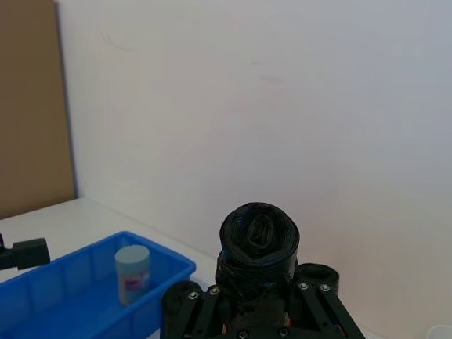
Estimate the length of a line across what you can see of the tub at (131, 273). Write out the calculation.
Physical size ≈ 4.6 cm
Opposite edges: (116, 276), (149, 273)
Size in pixels = √((149 − 116)² + (276 − 273)²) = 33 px
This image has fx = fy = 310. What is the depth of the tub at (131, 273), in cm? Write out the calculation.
Depth = focal length × physical size / size in pixels = 310 × 4.6 / 33 = 43.2 cm
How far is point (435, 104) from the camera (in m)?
0.35
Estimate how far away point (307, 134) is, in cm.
44.9
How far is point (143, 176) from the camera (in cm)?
68.0
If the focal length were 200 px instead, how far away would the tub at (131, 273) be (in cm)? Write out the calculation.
Depth = focal length × physical size / size in pixels = 200 × 4.6 / 33 = 27.9 cm
